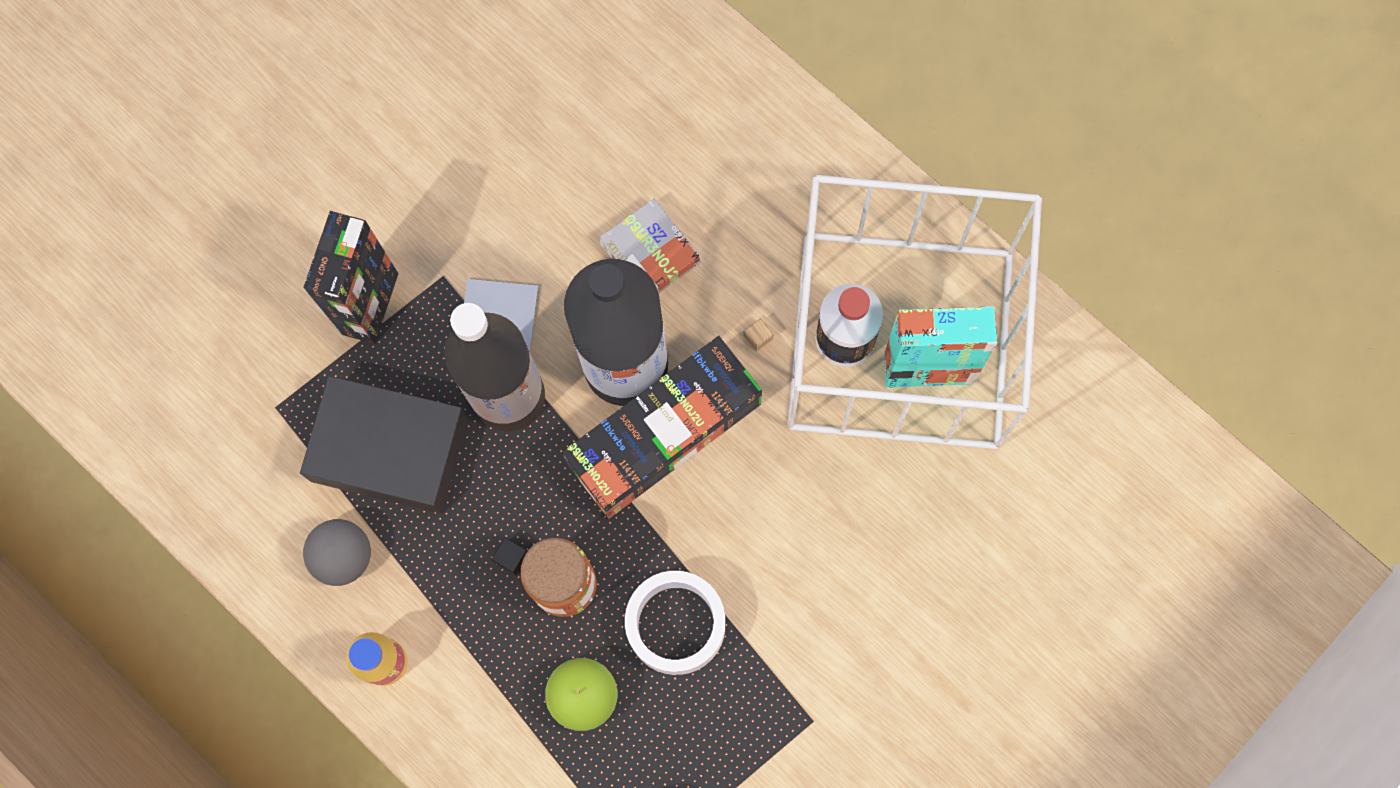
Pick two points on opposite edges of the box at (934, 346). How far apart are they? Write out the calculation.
Physical size: about 10.9 cm
Edge pixels: (886, 348), (996, 344)
Size in the image = sqrt((996 - 886)^2 + (348 - 344)^2) = 110 px
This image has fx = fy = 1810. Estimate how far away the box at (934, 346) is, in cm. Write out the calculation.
Distance = focal length * physical size / size in the image = 1810 * 10.9 / 110 = 179.4 cm
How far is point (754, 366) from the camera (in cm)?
188.0
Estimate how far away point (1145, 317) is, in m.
2.511
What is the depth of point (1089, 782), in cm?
178.2
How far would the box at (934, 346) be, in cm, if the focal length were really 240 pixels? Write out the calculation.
Distance = focal length * physical size / size in the image = 240 * 10.9 / 110 = 23.8 cm
